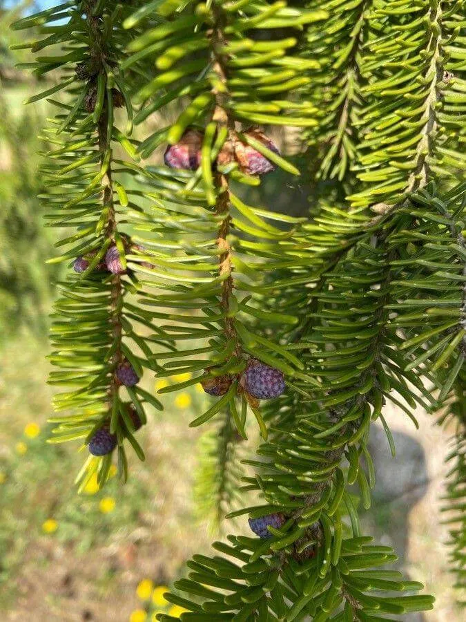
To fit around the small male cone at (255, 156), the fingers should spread 0.01 m.
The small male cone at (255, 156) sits 0.15 m from the camera.
